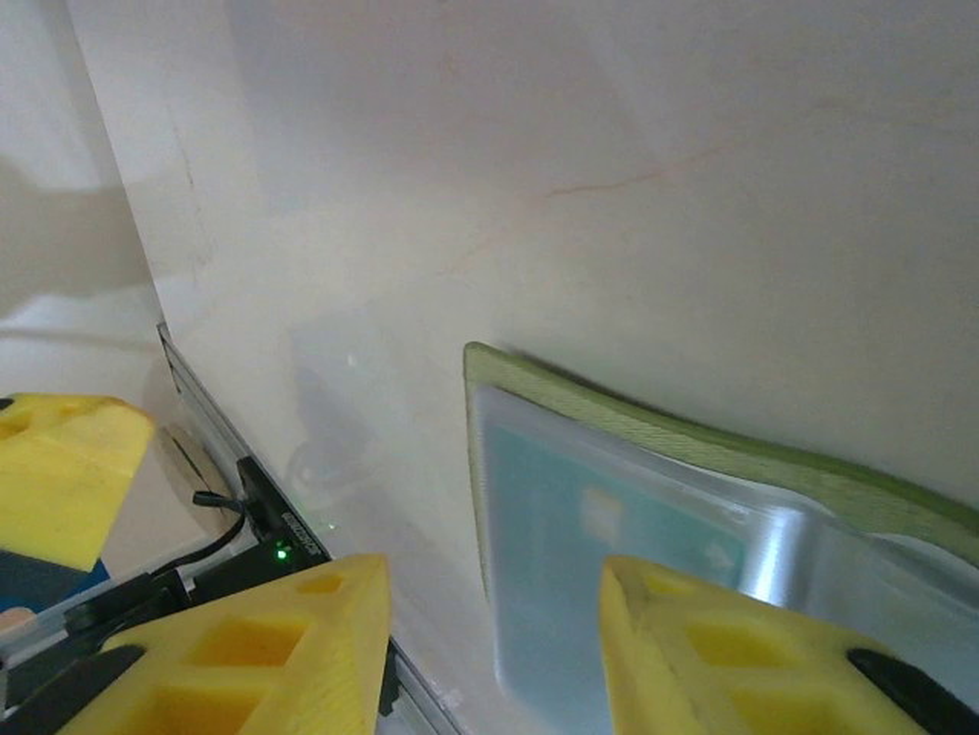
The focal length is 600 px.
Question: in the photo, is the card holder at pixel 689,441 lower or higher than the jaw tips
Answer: Higher.

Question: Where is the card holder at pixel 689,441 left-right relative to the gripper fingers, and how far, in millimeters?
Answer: Right: 31mm.

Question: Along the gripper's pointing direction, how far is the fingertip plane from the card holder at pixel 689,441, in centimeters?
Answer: Roughly 1.3cm.

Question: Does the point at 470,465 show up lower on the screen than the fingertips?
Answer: No.

